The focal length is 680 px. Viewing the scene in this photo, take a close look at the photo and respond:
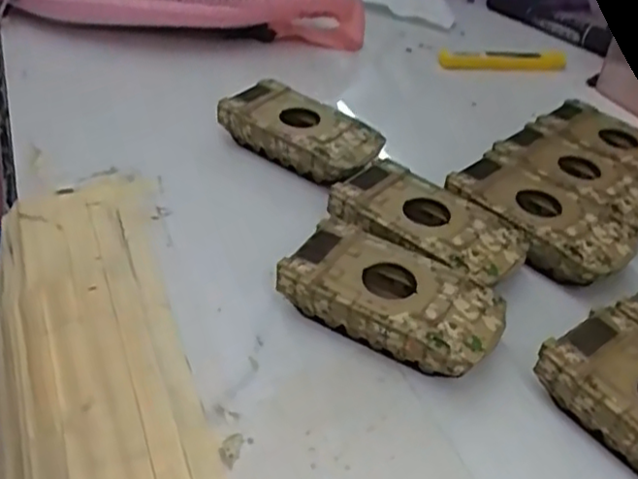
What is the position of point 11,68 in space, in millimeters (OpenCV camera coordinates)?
(-239, -133, 525)

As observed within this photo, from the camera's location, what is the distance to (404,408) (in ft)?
0.912

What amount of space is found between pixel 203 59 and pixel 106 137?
0.487ft

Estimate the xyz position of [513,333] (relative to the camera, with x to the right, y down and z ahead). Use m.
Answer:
(0.092, 0.044, 0.318)

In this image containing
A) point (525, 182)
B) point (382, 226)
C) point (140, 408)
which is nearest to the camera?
point (140, 408)

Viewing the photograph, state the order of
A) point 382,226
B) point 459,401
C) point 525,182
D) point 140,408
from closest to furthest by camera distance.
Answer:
point 140,408 < point 459,401 < point 382,226 < point 525,182

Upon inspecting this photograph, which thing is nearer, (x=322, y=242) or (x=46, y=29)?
(x=322, y=242)

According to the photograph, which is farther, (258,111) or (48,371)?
(258,111)

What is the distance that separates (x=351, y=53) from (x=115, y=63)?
19.2 cm

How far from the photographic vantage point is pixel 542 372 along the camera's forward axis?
0.277m

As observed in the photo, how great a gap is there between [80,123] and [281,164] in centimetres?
28.1

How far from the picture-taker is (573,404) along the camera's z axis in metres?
0.271

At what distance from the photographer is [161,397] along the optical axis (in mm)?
264

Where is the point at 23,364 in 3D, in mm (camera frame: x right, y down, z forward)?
(-121, 51, 278)

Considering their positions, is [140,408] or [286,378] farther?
[286,378]

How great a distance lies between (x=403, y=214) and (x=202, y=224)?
0.355 feet

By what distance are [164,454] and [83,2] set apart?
1.249 ft

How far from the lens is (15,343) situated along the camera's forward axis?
28.8 centimetres

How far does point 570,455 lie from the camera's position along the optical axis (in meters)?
0.268

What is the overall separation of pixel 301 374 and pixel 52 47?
14.49 inches

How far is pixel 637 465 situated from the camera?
26.1cm

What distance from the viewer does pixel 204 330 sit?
30.3 cm

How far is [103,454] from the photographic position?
0.242 meters
